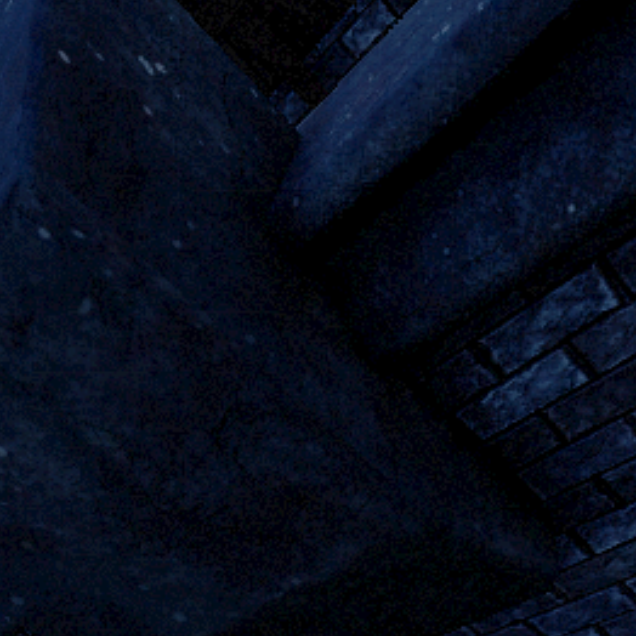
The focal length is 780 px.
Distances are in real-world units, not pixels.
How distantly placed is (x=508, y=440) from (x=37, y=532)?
140 centimetres

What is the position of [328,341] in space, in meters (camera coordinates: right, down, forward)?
(0.02, 0.07, 2.02)

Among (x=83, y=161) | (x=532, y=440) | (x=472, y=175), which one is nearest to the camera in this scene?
(x=83, y=161)

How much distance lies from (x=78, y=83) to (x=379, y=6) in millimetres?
4188

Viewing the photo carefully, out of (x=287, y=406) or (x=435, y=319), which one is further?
(x=435, y=319)

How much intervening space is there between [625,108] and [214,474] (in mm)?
1205

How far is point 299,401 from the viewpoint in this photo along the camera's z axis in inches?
69.1

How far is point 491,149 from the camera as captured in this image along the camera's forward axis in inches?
77.9

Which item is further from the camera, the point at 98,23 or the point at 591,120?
the point at 98,23

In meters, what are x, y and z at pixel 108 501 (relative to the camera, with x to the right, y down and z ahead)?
(-0.55, 0.48, 1.96)

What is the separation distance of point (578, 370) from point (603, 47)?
2.56 feet

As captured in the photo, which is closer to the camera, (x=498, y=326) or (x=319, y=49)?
(x=498, y=326)

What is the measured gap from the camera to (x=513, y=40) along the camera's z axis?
72.1 inches

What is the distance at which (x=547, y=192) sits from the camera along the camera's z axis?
191 cm

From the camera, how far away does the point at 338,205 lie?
206cm

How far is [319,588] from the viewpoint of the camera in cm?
204

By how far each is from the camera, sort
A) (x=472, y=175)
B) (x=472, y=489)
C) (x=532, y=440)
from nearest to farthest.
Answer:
(x=472, y=175)
(x=472, y=489)
(x=532, y=440)

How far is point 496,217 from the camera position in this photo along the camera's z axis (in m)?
1.97

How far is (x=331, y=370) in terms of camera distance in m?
1.94

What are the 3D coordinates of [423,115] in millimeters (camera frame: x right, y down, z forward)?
(232, -435, 1930)

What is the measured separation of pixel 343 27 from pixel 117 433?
14.9 ft

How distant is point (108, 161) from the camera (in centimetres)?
176

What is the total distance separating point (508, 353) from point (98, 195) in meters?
1.15
